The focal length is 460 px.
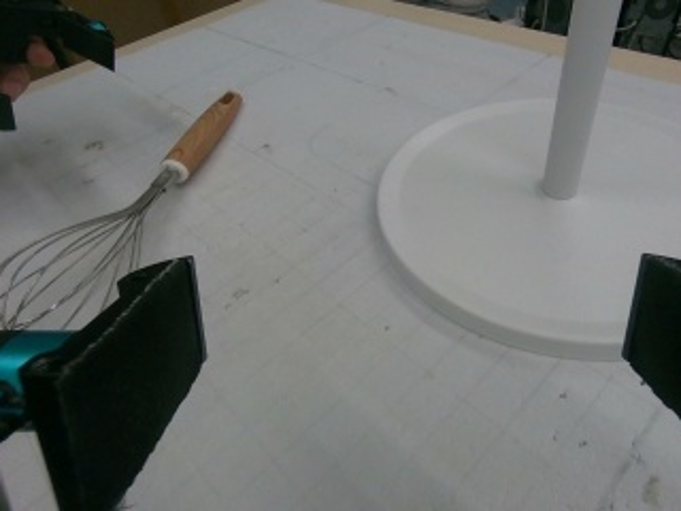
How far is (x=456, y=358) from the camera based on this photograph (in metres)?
0.201

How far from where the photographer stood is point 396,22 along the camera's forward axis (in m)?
0.499

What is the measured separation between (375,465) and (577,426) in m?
0.079

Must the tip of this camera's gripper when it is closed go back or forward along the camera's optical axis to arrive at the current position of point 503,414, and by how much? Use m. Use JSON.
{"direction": "forward", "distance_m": 0.069}

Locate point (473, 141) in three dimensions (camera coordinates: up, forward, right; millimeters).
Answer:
(74, 294, 86)

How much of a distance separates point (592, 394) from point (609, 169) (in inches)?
5.53

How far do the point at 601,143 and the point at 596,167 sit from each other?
2.5 centimetres

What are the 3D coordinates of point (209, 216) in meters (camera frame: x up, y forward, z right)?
(0.025, 0.303, -0.084)

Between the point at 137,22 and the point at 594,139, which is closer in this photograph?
the point at 594,139

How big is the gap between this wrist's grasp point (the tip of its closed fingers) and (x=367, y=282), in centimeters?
13.0

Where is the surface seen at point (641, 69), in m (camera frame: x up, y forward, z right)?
(0.147, 0.350, 0.237)

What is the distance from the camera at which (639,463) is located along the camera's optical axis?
160mm

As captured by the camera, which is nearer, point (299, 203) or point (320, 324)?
point (320, 324)

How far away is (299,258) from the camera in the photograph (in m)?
0.262

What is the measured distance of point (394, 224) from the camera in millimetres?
250

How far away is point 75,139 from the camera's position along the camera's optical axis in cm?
40.9

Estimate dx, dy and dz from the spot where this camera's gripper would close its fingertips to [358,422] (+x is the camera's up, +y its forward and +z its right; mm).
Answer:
(-62, 77, -7)

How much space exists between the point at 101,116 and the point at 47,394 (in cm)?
44.7

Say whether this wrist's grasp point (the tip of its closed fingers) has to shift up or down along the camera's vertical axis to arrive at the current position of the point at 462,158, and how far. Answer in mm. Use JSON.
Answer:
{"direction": "up", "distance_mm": 67}

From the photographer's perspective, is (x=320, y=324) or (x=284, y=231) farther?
(x=284, y=231)

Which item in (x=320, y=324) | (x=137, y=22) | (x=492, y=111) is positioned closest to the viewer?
(x=320, y=324)

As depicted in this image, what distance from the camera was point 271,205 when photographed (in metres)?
0.301

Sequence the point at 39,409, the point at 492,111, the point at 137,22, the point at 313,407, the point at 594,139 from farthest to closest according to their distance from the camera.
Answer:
the point at 137,22 → the point at 492,111 → the point at 594,139 → the point at 313,407 → the point at 39,409

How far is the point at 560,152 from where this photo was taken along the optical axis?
0.756 feet

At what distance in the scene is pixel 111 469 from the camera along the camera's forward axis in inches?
2.55

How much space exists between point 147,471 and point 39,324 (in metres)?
0.121

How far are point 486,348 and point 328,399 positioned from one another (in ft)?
0.239
